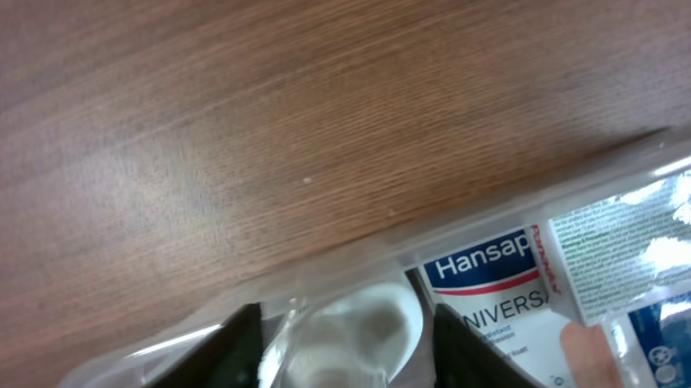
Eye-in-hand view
Relative to the camera, the point at (678,322) sits at a depth of 160 mm.
Comparing the point at (413,8) and the point at (506,225), the more distant object is the point at (413,8).
Between the point at (674,177) and the point at (151,52), the one more in the foreground is the point at (674,177).
Along the camera's viewing axis, the point at (662,73) is 194 mm out.
The depth at the point at (185,107) is 211 mm.
Taking depth into account, the point at (662,73) and the point at (413,8) are 139 mm apart.
